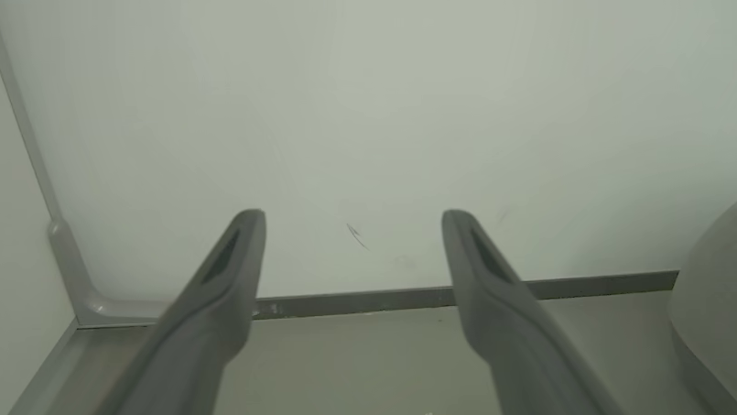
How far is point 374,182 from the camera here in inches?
28.89

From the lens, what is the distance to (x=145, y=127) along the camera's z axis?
653 millimetres

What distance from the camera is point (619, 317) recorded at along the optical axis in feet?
2.744

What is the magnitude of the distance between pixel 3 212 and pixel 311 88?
446 millimetres

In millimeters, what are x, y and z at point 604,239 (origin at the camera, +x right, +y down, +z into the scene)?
(430, 58, 830)

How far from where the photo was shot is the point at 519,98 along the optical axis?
2.237 feet

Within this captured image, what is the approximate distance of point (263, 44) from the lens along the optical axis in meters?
0.609

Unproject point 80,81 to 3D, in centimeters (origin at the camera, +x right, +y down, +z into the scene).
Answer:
(-40.9, -17.7, 61.0)

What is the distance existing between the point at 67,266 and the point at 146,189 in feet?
0.578

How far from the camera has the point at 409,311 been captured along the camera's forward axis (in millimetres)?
862

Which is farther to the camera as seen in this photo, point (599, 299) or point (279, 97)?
point (599, 299)

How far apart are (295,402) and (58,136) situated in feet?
1.744

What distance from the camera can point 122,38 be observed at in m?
0.586

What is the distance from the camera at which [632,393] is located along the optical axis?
0.702 metres

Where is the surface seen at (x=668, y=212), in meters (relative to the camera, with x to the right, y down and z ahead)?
(0.539, 0.008, 0.811)

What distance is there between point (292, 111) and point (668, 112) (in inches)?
23.65

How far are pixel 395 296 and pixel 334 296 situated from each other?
113mm

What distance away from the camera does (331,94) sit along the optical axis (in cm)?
65.4

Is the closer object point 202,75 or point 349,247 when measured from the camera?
point 202,75

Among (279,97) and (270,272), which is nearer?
(279,97)

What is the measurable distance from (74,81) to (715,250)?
2.949ft
